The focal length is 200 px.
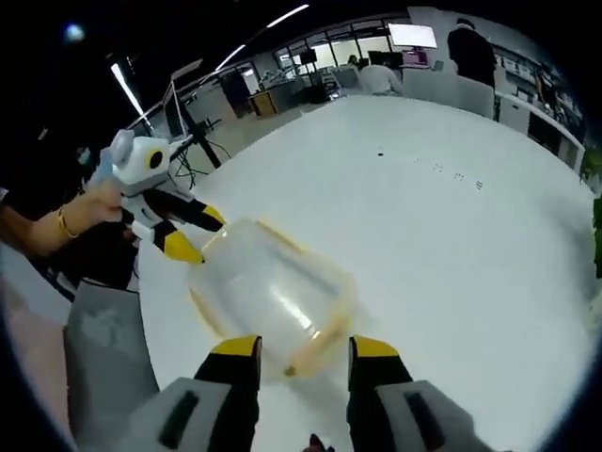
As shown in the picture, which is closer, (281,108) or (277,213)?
(277,213)

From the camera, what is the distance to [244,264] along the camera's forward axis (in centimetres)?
27.2

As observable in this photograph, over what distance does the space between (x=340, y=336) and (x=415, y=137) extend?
0.481 meters

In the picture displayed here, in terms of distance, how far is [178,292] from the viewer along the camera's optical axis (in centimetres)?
29.9

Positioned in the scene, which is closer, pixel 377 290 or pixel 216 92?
pixel 377 290

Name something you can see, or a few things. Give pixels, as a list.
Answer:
- gold bracelet (63, 222)

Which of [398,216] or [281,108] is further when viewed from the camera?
[281,108]

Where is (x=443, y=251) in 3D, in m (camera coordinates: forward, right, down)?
(0.200, 0.174, 0.012)

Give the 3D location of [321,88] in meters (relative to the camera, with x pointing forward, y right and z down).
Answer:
(3.551, 0.432, -3.515)

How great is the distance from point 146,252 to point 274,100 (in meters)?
4.457

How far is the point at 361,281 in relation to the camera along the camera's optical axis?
217 millimetres

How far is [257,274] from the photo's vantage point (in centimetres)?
27.0

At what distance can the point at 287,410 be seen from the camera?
14.6 centimetres

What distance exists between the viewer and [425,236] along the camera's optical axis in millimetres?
222

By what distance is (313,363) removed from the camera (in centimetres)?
17.4

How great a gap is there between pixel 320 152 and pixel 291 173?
104 mm

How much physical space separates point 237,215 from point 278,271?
183 mm

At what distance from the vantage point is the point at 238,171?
535mm
